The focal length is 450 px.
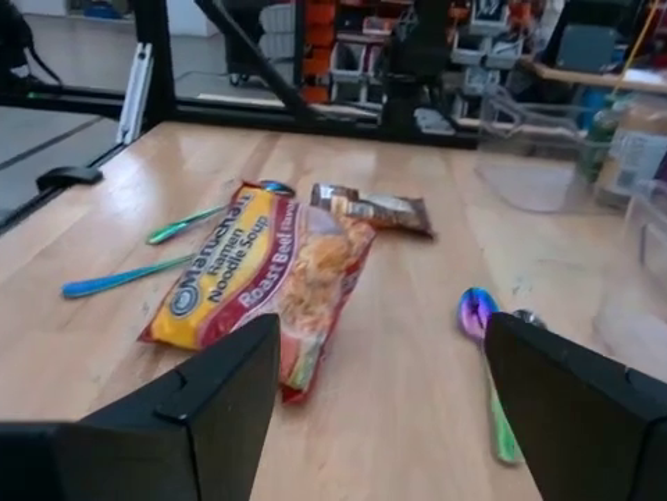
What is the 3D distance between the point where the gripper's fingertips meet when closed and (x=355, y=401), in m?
0.164

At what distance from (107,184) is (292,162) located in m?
0.216

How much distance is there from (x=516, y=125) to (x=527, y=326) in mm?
441

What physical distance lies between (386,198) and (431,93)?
0.918 ft

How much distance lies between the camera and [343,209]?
423 millimetres

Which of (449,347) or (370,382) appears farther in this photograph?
(449,347)

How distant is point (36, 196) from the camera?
1.457 ft

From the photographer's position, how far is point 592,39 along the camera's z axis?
194.5 centimetres

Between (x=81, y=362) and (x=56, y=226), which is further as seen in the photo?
(x=56, y=226)

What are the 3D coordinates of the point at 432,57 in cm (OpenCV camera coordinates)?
(13.6, -26.2, 61.0)

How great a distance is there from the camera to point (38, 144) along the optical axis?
2.735m

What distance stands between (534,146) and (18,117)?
3695mm

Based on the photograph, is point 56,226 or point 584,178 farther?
point 584,178

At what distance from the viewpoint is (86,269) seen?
347mm

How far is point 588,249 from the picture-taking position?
436 mm

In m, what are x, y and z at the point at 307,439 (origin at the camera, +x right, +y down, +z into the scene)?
(-0.013, 0.099, 0.235)

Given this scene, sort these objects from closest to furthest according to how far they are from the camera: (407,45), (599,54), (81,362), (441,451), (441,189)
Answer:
(441,451) < (81,362) < (441,189) < (407,45) < (599,54)

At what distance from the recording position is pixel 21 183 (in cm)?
225.5

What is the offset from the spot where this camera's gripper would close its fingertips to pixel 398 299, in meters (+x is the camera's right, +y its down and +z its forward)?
(0.038, 0.019, 0.235)

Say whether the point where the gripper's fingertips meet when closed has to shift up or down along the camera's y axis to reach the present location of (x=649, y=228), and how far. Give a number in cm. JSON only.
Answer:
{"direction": "up", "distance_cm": 3.2}

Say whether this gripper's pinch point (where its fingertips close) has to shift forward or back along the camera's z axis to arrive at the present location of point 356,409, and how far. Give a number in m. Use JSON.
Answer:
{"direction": "forward", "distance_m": 0.145}

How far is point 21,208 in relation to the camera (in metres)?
0.422

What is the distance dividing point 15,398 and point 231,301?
0.125 metres

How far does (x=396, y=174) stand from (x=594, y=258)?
24.6 centimetres

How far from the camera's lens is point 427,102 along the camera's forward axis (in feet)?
2.213

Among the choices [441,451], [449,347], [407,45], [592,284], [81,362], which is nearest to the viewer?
[441,451]

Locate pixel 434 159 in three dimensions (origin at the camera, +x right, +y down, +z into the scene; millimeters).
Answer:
(141, -127, 628)
